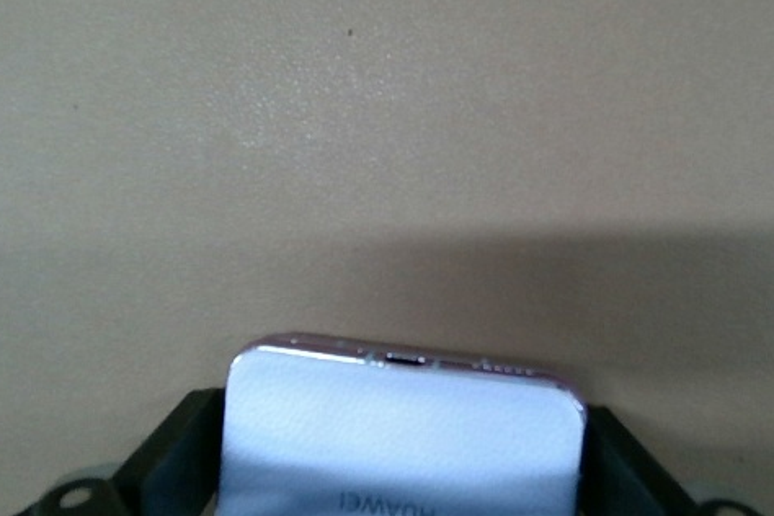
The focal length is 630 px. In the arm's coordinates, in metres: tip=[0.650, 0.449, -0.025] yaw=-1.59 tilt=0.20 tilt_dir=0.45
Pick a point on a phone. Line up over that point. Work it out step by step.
Phone: pixel (402, 474)
Going straight down, the gripper lands at: (409, 412)
Offset right in the image ≈ 0.004 m
Offset up in the image ≈ -0.001 m
Image right, in the arm's axes = (cos(yaw), sin(yaw)) = (cos(-1.59), sin(-1.59)) = (-0.019, -1.000)
Image up, in the arm's axes = (-sin(yaw), cos(yaw)) = (1.000, -0.019)
Move = offset right × image right + offset up × image up = 0.004 × (-0.019, -1.000) + (-0.001) × (1.000, -0.019) = (-0.001, -0.004) m
Target = tip + move = (0.650, 0.449) + (-0.001, -0.004) = (0.649, 0.445) m
Length of the move = √((-0.001)² + (-0.004)²) = 0.004 m
Already lined up (within 0.02 m)? 0.004 < 0.02, so yes
